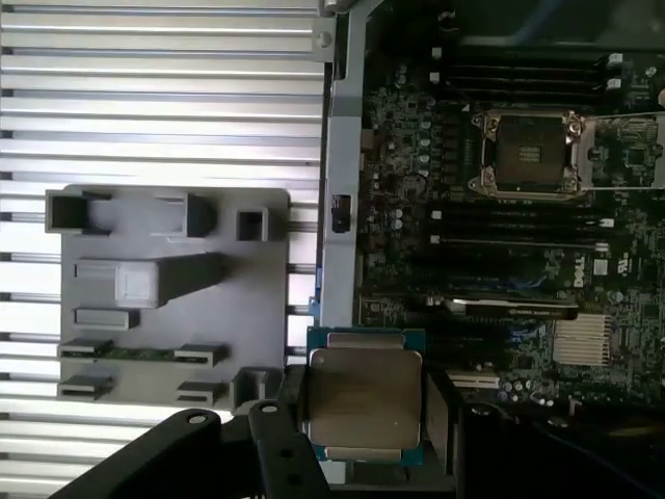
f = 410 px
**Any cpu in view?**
Yes

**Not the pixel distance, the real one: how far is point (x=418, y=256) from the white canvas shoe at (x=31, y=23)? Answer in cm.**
Not in view

